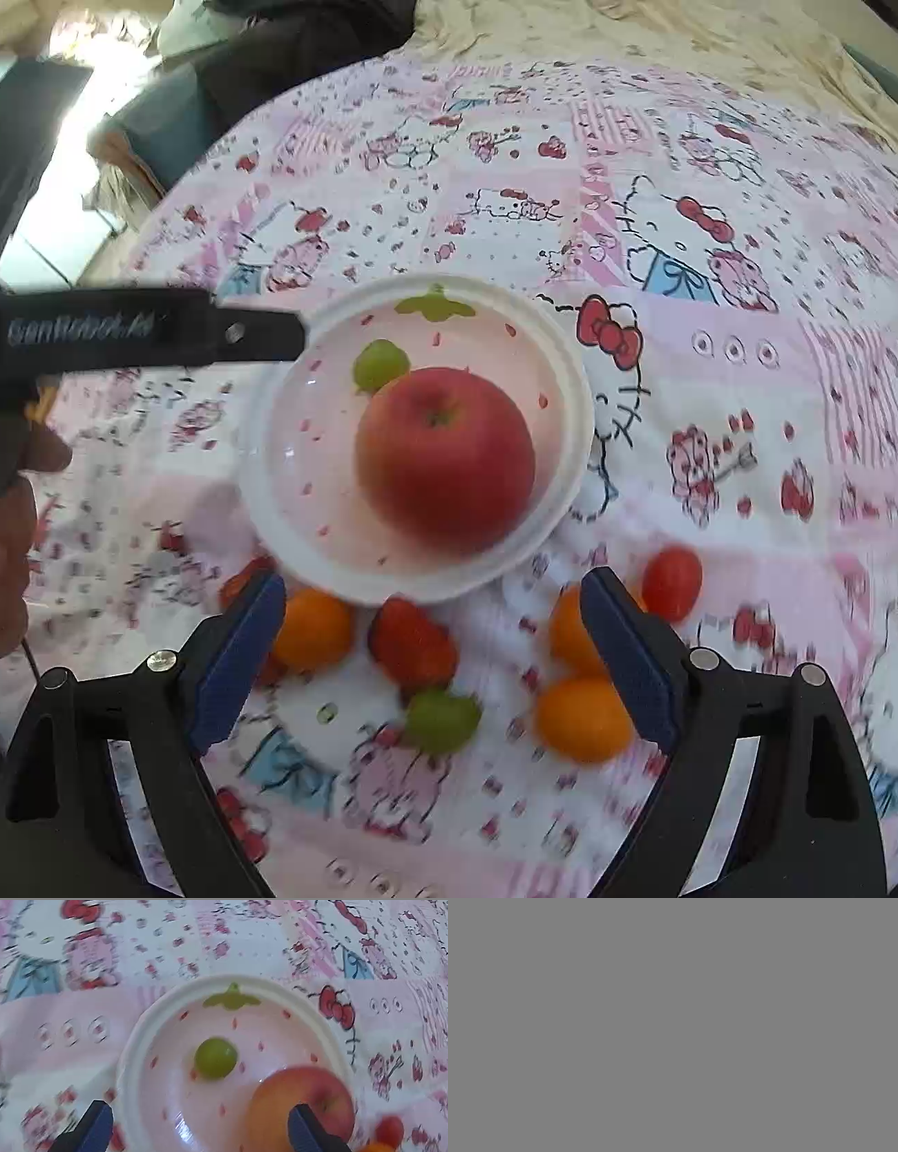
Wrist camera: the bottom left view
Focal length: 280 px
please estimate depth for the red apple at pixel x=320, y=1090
Approximately 17.2 cm.
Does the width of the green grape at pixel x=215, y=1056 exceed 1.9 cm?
Yes.
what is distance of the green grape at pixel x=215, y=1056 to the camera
Approximately 20.9 cm.
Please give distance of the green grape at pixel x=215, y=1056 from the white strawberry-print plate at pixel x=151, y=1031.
Approximately 5.0 cm.
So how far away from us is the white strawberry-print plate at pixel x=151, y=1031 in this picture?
Approximately 20.8 cm.
